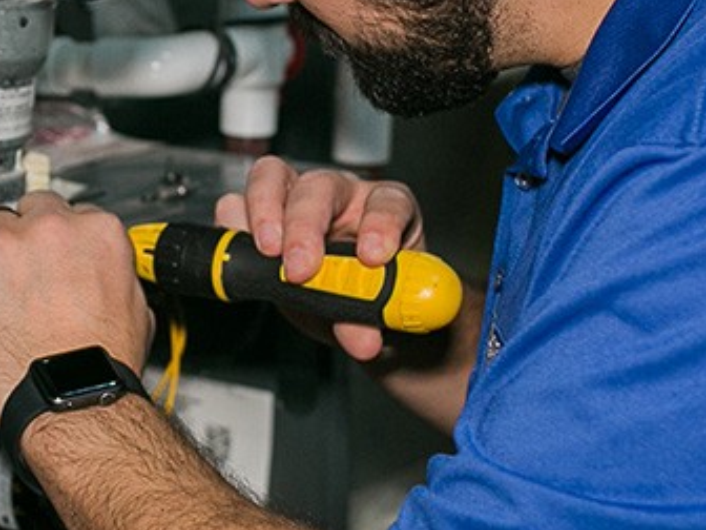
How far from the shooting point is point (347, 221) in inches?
53.3

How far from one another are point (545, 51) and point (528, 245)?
0.39 feet

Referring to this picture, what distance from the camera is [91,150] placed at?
5.18 ft

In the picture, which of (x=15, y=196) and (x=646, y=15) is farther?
(x=15, y=196)

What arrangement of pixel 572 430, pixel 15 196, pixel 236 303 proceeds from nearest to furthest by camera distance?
pixel 572 430 < pixel 15 196 < pixel 236 303

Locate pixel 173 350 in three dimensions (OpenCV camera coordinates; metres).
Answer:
(-0.13, 0.06, 1.42)

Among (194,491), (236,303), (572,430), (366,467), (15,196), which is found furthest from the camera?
(366,467)

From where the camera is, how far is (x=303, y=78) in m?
1.83

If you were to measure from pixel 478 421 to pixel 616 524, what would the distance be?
3.4 inches

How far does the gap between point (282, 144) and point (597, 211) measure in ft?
3.12

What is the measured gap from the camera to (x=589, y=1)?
1.07 m

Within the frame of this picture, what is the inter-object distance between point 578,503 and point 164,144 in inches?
37.0

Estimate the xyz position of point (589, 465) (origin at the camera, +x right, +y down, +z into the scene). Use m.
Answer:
(0.10, 0.09, 0.86)

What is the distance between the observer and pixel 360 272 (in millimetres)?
1244

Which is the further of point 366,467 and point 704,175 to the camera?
point 366,467

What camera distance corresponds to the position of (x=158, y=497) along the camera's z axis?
1.04 metres

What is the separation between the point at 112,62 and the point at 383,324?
17.1 inches

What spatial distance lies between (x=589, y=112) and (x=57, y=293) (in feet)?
1.08

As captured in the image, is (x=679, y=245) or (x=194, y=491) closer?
(x=679, y=245)

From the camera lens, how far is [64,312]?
116cm

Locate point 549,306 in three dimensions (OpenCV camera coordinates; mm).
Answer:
(87, 18, 901)

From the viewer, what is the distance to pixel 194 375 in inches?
62.4

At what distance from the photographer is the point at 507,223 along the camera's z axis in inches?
49.3
